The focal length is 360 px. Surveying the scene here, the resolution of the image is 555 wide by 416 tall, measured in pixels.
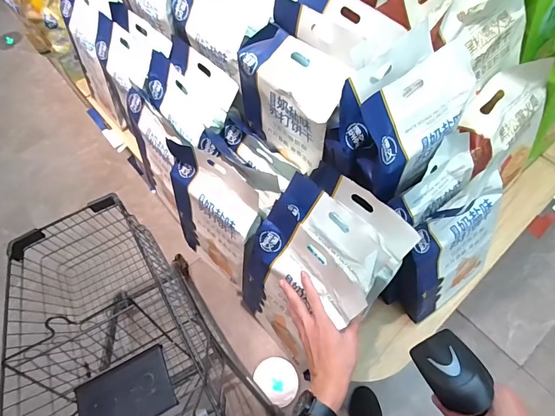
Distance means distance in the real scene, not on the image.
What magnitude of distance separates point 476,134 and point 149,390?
897mm

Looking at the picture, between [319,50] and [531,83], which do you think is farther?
[531,83]

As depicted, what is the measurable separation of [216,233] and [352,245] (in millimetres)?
296

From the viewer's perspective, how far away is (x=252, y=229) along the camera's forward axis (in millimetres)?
647

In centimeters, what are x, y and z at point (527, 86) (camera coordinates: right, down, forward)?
(50.6, -24.6, 71.8)

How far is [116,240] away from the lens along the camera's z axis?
1.161 m

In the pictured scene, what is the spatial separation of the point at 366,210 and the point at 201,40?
1.468ft

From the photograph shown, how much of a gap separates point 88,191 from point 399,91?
71.74 inches

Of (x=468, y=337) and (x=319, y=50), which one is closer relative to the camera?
(x=319, y=50)

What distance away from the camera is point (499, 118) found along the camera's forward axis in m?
0.684

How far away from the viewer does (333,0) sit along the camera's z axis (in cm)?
59.2

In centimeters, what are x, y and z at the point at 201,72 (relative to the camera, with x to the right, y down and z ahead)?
(-15.9, -28.2, 74.0)

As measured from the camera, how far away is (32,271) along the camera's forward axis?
1.001m

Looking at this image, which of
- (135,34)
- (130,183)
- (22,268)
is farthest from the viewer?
(130,183)

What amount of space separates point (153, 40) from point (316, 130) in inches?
20.25

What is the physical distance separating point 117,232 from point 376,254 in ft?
2.955

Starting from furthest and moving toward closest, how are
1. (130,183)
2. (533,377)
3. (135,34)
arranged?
(130,183), (533,377), (135,34)

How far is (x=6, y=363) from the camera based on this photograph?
0.741 m

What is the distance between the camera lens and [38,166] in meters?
1.935

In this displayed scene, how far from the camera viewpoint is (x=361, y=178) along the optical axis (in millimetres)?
553

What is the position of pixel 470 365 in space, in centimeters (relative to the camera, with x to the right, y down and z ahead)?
(23.6, 19.3, 43.5)

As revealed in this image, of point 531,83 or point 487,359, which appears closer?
point 531,83

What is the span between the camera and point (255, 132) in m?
0.742
